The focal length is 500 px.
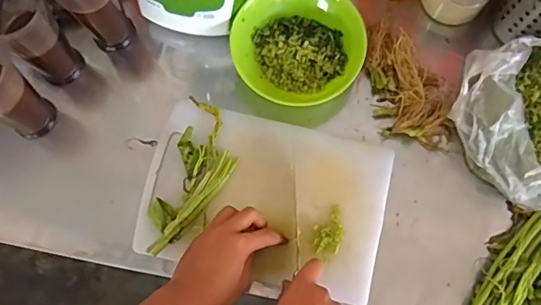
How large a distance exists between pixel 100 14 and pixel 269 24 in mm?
227

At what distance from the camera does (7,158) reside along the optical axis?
0.68m

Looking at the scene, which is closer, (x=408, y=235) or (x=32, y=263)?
(x=408, y=235)

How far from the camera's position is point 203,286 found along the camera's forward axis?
0.54m

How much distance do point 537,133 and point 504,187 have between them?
0.07 meters

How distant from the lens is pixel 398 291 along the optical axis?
0.63m

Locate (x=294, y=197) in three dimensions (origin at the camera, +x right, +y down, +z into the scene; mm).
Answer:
(31, 59, 649)

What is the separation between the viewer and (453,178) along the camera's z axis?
660mm

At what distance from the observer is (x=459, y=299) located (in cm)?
63.0

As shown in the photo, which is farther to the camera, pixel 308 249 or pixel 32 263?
pixel 32 263

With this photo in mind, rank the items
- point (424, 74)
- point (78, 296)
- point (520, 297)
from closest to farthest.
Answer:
point (520, 297)
point (424, 74)
point (78, 296)

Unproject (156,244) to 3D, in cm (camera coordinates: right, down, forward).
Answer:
(-14.1, 11.3, 62.0)

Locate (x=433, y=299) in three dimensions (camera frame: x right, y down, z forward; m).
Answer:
(0.203, 0.182, 0.626)

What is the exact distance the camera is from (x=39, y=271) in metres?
1.35

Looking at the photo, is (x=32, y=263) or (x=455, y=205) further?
(x=32, y=263)

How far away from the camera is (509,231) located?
25.37 inches

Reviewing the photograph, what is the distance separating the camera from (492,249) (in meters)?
0.64

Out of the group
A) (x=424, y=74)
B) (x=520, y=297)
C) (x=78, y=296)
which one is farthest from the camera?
(x=78, y=296)

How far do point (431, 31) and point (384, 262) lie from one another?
0.37m

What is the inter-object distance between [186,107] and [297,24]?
0.19 meters

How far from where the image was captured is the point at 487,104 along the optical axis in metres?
0.58

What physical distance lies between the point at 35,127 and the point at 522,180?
2.002 feet

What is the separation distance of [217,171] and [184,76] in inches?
18.71
